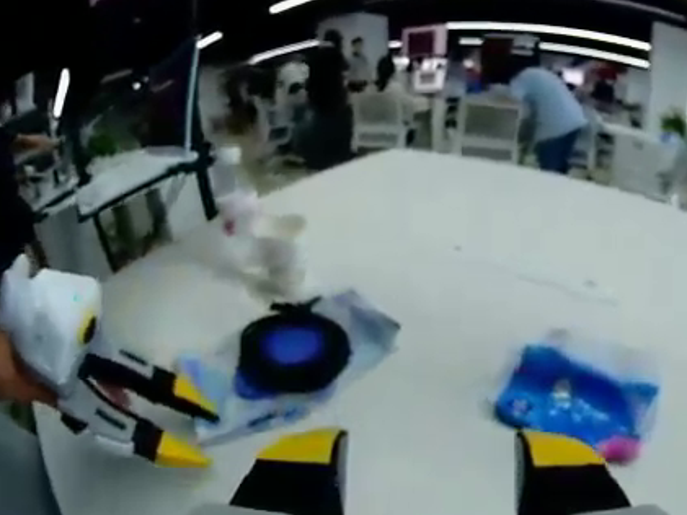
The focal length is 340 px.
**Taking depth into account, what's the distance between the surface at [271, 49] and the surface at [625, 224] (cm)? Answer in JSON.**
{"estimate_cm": 551.6}

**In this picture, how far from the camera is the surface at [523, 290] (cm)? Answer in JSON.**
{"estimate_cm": 38.1}

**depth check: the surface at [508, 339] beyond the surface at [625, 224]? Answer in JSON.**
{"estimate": false}

